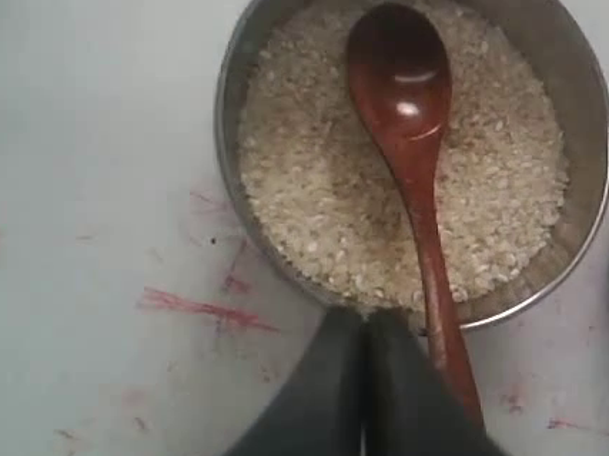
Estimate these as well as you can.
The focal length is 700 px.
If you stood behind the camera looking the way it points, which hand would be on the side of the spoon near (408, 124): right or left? Right.
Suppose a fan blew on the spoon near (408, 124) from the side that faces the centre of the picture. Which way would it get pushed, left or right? Right.
